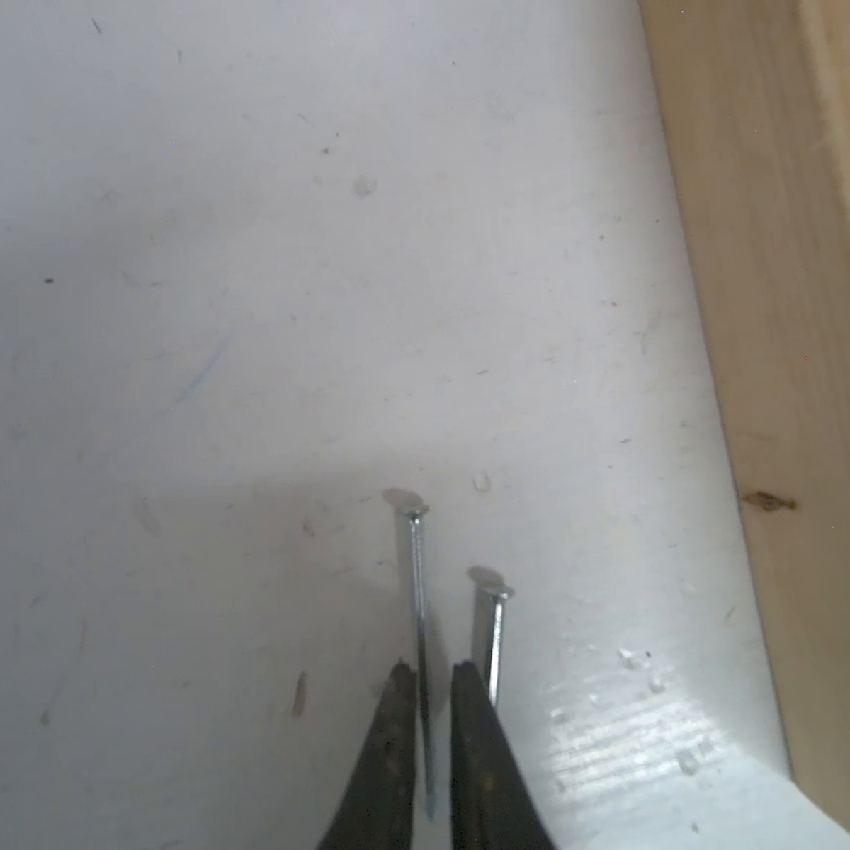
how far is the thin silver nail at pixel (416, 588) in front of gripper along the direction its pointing It's 1.5 cm.
